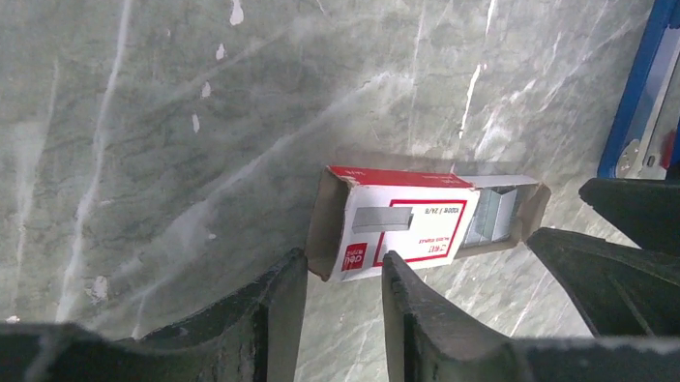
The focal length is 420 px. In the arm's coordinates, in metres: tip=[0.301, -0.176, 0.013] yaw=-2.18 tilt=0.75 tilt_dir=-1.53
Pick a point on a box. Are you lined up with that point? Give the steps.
Box: at (385, 211)
Going straight down, the gripper lands at: (342, 255)
Gap right in the picture ≈ 0.014 m
Gap up in the picture ≈ 0.016 m
Picture right, in the arm's axes = (cos(yaw), sin(yaw)) = (cos(-2.18), sin(-2.18)) = (-0.572, -0.820)
Picture up, in the arm's axes = (-sin(yaw), cos(yaw)) = (0.820, -0.572)
Move = gap right × picture right + gap up × picture up = 0.014 × (-0.572, -0.820) + 0.016 × (0.820, -0.572) = (0.005, -0.021) m
Goal = tip + move = (0.301, -0.176) + (0.005, -0.021) = (0.306, -0.197) m
Distance to move = √(0.005² + (-0.021)²) = 0.022 m
Lined up (within 0.02 m)? 0.022 ≥ 0.02, so no
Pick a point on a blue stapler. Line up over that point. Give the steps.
Blue stapler: at (675, 124)
Going straight down, the gripper lands at: (342, 255)
Gap right in the picture ≈ 0.229 m
Gap up in the picture ≈ 0.017 m
Picture right, in the arm's axes = (cos(yaw), sin(yaw)) = (cos(-2.18), sin(-2.18)) = (-0.572, -0.820)
Picture up, in the arm's axes = (-sin(yaw), cos(yaw)) = (0.820, -0.572)
Move = gap right × picture right + gap up × picture up = 0.229 × (-0.572, -0.820) + 0.017 × (0.820, -0.572) = (-0.117, -0.198) m
Goal = tip + move = (0.301, -0.176) + (-0.117, -0.198) = (0.184, -0.374) m
Distance to move = √((-0.117)² + (-0.198)²) = 0.230 m
Lined up before moving (within 0.02 m)? 0.230 ≥ 0.02, so no
